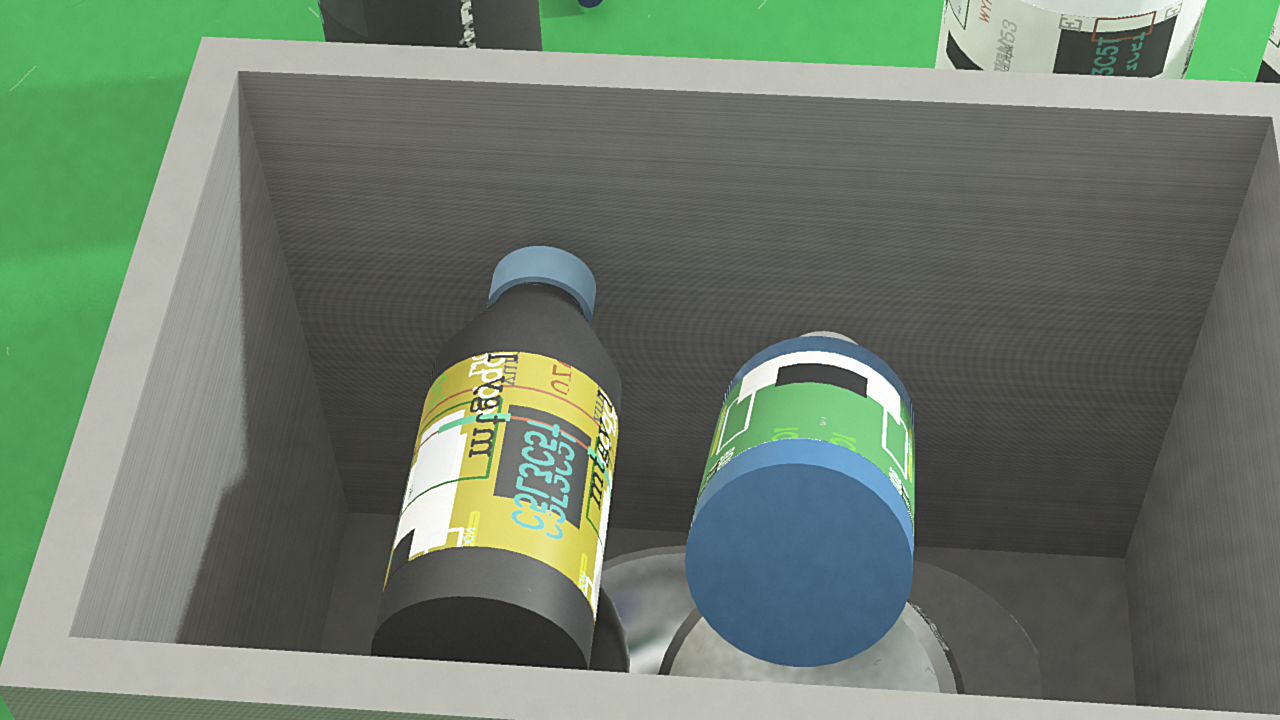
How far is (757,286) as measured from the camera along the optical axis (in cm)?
57.8

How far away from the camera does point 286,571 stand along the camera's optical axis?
0.61 m

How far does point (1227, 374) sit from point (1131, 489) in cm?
11.1

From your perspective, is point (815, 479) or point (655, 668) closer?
point (815, 479)

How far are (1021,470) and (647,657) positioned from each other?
0.14 meters

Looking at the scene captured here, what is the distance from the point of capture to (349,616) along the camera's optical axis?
669mm

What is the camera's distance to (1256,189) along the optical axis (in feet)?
1.70

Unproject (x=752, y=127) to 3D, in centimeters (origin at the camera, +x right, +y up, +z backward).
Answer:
(3.0, 6.3, -52.5)

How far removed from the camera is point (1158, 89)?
513 millimetres

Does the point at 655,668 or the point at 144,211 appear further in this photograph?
the point at 144,211

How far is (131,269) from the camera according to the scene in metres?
0.48

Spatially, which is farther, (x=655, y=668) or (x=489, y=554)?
(x=655, y=668)

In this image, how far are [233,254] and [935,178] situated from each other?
0.19 m

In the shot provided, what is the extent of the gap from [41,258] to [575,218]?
30.9 centimetres

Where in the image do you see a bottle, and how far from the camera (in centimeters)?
(509, 481), 47.0 centimeters

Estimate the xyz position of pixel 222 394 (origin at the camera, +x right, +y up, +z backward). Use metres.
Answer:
(-0.113, -0.009, -0.526)

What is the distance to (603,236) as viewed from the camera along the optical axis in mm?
566

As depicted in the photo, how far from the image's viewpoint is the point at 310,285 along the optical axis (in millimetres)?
595
